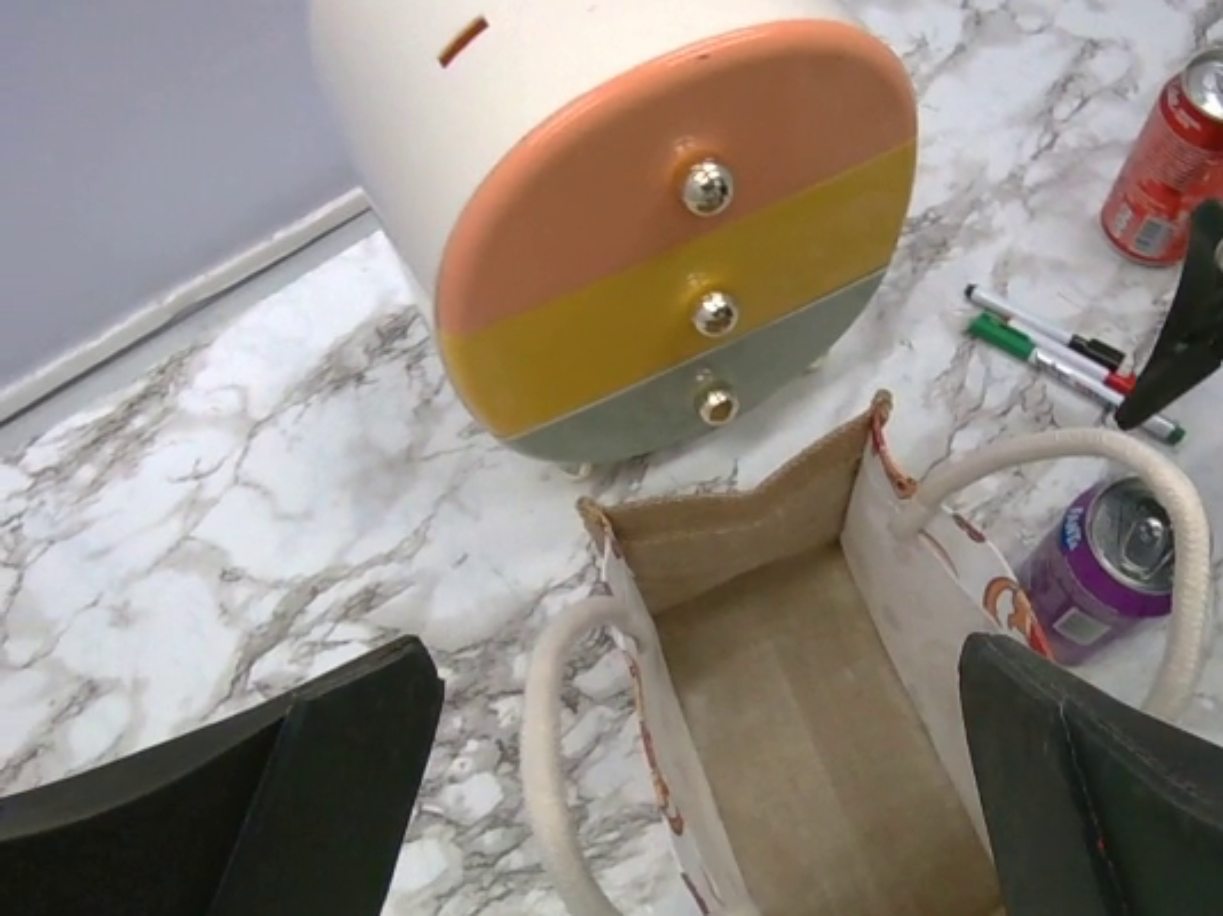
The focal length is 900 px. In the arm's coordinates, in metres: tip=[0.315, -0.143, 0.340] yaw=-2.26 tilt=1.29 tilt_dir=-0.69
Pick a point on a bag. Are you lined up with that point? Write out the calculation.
Bag: at (795, 612)
Where the gripper would land if lowered vertically: (727, 843)
Offset right in the image ≈ 0.037 m
Offset up in the image ≈ 0.120 m
Image right, in the arm's axes = (cos(yaw), sin(yaw)) = (cos(-2.26), sin(-2.26)) = (-0.636, -0.772)
Image up, in the arm's axes = (-sin(yaw), cos(yaw)) = (0.772, -0.636)
Move = offset right × image right + offset up × image up = 0.037 × (-0.636, -0.772) + 0.120 × (0.772, -0.636) = (0.069, -0.105) m
Target = tip + move = (0.315, -0.143) + (0.069, -0.105) = (0.384, -0.248) m
Length of the move = √(0.069² + (-0.105)²) = 0.126 m
Lined up (within 0.02 m)? 0.126 ≥ 0.02, so no
